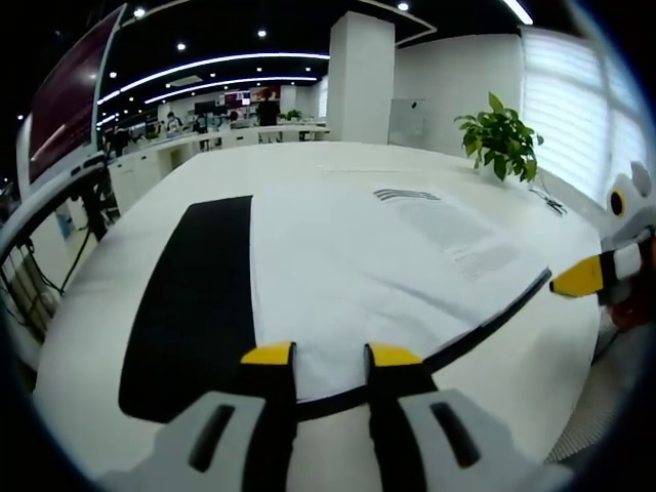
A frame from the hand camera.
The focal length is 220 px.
depth of the blank page at (x=338, y=277) (mm)	174
nearer to lens (pixel (x=313, y=64) / pixel (x=420, y=417))	pixel (x=420, y=417)
pixel (x=210, y=239) z-depth (mm)	216
